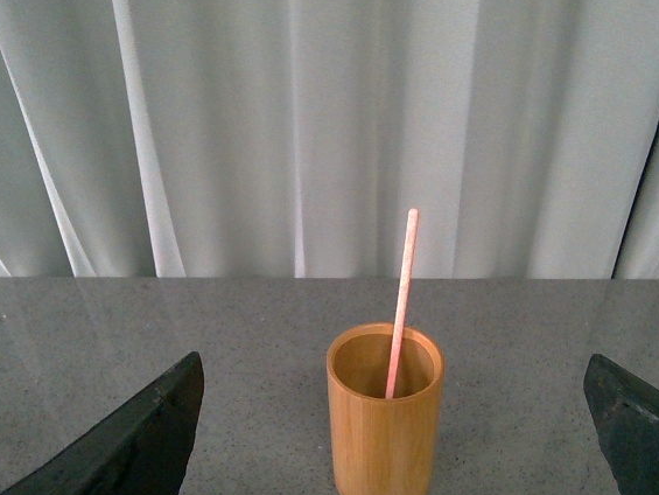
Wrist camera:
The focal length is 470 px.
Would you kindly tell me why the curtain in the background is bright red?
The curtain is actually a pale grey rather than bright red.

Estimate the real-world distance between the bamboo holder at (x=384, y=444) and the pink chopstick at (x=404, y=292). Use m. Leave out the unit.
0.108

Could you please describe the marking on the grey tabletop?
The grey tabletop has a fine, speckled pattern all over it.

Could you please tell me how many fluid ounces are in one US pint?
There are 16 US fluid ounces in one US pint.

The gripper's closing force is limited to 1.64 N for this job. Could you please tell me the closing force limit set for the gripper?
1.64 N

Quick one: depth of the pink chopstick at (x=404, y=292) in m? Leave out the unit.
0.347

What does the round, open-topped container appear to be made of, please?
Bamboo or wood

